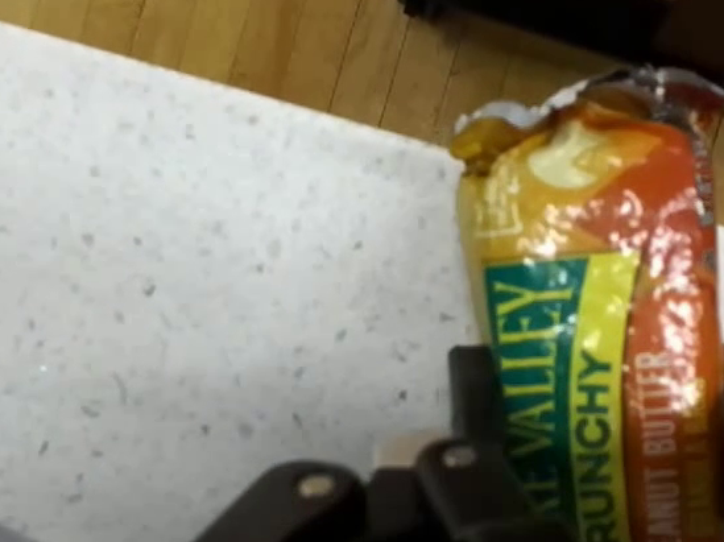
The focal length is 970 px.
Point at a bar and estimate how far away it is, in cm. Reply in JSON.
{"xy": [595, 273], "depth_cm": 14.8}
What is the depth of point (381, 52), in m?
1.002
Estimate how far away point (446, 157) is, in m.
0.192
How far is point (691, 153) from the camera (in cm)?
14.9
